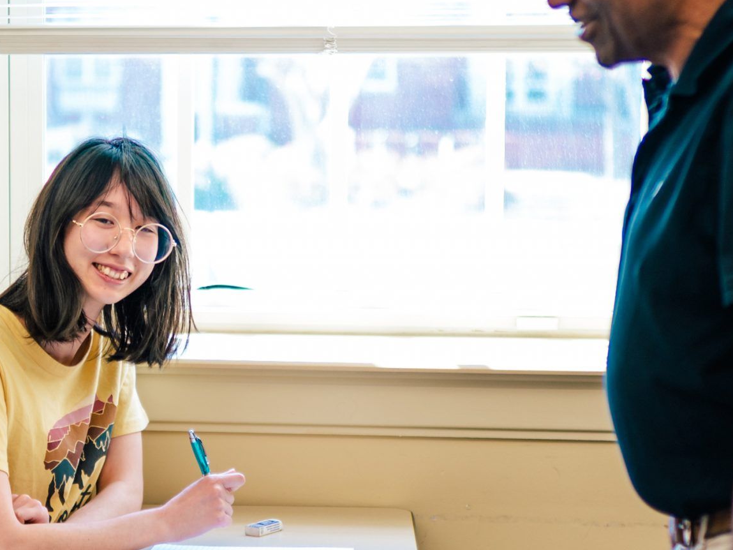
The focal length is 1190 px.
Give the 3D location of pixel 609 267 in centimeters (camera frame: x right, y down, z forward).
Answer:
(52, -2, 271)

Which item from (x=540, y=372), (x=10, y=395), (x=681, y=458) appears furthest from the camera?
(x=540, y=372)

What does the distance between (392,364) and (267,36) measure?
27.9 inches

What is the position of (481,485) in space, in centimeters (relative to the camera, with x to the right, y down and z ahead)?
(22, 41, 240)

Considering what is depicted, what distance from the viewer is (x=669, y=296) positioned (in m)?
1.28

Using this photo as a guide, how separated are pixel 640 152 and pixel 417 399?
1017 mm

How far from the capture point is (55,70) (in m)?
2.60

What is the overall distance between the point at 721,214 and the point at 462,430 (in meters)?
1.24

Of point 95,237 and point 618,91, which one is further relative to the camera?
point 618,91

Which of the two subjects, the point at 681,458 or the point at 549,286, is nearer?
the point at 681,458

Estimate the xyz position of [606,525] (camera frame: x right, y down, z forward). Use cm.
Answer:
(46, 49, 241)

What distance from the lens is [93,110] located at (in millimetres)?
2614

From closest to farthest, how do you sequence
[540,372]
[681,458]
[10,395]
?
1. [681,458]
2. [10,395]
3. [540,372]

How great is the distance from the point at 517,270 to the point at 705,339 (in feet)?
4.74

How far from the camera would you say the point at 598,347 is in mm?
2588

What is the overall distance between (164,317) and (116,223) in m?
0.22

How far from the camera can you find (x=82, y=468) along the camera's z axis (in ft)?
6.72

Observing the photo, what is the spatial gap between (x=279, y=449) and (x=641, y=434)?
114cm

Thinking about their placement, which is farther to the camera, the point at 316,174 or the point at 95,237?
the point at 316,174

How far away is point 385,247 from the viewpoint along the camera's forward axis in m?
2.70

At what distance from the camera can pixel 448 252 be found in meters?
2.70

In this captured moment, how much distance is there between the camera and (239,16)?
2431 mm

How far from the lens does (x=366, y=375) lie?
236 centimetres
